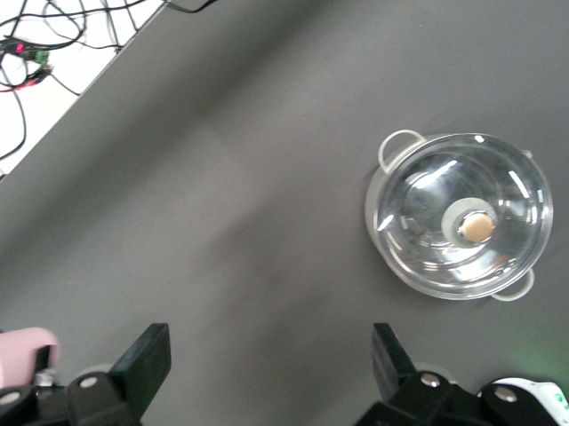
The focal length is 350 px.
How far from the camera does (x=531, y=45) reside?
555 mm

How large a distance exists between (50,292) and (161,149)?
405mm

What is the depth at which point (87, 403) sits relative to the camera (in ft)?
0.320

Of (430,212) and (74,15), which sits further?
(74,15)

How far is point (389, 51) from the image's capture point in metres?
0.580

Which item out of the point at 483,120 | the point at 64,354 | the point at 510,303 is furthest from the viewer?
the point at 64,354

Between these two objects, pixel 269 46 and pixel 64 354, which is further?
pixel 64 354

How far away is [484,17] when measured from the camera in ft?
1.823

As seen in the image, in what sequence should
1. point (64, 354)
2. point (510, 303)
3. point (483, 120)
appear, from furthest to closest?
1. point (64, 354)
2. point (510, 303)
3. point (483, 120)

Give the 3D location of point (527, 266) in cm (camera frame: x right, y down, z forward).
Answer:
(33.0, 7.2, 46.7)

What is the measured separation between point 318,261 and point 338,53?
373mm

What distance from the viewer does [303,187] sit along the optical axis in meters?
0.634

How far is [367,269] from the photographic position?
2.115 feet

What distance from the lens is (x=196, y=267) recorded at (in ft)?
2.240

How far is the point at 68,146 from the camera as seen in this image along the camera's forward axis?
0.674m

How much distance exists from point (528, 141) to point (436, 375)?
0.620 m

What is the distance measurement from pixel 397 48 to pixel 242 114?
0.291m

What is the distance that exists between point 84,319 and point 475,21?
0.939 m

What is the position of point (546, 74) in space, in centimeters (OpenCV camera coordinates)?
(42.4, -23.0, 55.9)

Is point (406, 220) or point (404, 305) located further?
point (404, 305)

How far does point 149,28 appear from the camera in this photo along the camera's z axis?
0.621 metres

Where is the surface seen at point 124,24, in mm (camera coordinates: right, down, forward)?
(-299, -349, 625)

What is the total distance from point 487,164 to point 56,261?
2.741ft
